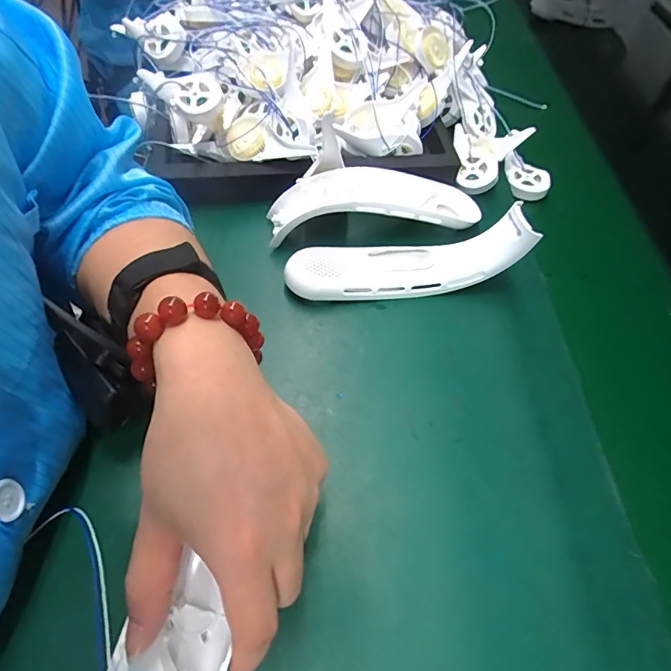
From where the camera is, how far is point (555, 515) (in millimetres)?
273

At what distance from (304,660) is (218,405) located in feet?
0.484

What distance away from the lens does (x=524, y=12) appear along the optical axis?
779 millimetres

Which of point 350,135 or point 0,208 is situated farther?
point 350,135

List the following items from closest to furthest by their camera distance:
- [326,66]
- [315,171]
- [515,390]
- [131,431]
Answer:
1. [131,431]
2. [515,390]
3. [315,171]
4. [326,66]

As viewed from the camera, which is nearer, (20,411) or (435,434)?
(20,411)

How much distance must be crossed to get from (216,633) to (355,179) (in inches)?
13.95

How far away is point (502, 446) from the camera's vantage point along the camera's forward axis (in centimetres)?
29.9

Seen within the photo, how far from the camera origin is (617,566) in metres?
0.255

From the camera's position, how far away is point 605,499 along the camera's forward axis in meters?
0.274

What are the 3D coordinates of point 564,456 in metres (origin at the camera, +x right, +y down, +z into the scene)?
(0.152, 0.081, 0.291)

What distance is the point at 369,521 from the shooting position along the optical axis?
275mm

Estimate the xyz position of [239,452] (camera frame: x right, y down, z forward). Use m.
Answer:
(-0.043, 0.053, 0.198)

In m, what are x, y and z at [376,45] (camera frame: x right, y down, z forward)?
(0.044, -0.317, 0.477)

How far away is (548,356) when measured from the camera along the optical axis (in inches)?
12.95

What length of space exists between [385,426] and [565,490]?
0.121m

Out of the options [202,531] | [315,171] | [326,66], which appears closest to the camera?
[202,531]

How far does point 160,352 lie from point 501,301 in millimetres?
277

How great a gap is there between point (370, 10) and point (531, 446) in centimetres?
48.3

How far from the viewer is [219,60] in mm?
465

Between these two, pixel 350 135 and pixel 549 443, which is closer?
pixel 549 443

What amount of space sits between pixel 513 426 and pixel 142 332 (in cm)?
24.5

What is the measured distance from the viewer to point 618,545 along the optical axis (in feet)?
0.851
